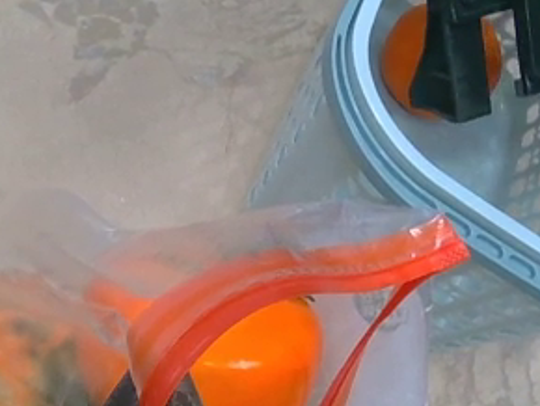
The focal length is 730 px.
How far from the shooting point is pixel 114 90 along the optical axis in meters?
0.43

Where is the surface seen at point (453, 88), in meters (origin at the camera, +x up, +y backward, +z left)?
(0.059, -0.395, -0.095)

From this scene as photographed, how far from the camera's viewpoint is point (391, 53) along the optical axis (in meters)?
0.47

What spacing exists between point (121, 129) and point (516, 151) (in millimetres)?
266

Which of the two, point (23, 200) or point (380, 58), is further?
point (380, 58)

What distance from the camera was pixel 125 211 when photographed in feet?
1.32

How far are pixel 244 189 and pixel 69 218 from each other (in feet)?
0.36

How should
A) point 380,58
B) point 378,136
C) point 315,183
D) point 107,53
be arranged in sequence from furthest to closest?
point 380,58
point 107,53
point 315,183
point 378,136

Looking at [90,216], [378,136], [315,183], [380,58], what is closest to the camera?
[378,136]

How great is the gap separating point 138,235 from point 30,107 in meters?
0.10

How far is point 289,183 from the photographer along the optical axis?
0.39 meters

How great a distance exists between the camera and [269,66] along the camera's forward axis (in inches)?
19.12

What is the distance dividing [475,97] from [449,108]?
16mm

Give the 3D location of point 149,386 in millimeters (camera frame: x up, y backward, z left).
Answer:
(-32, -123, 21)

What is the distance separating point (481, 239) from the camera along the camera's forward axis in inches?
10.67

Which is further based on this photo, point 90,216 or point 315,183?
point 90,216

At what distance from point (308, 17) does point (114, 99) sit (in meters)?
0.16

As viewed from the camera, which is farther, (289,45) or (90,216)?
(289,45)

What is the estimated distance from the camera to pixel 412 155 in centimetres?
27.0

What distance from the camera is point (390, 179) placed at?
0.894 feet

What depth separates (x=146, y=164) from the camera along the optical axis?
16.53 inches

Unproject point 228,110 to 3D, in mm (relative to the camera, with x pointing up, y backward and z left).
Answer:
(57, -458, 27)

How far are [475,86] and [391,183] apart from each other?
0.15 meters
